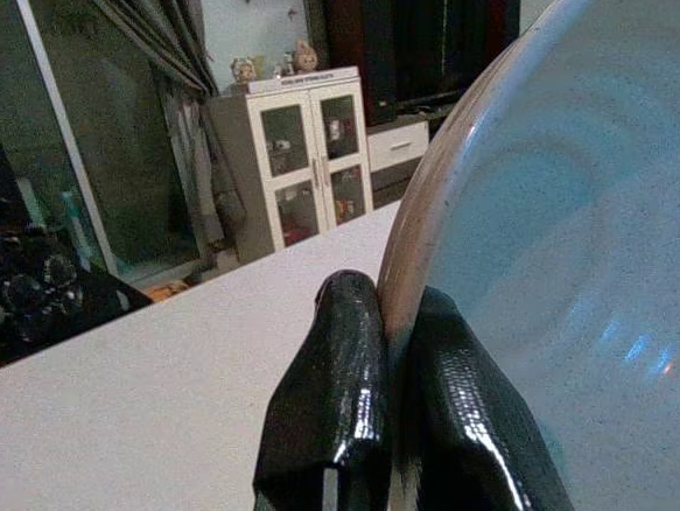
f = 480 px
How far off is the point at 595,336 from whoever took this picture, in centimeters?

14.3

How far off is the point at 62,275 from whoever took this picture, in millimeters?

727

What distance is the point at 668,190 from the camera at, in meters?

0.136

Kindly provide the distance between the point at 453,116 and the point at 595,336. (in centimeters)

10.0

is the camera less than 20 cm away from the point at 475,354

Yes.

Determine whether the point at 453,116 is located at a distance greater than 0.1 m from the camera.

No.

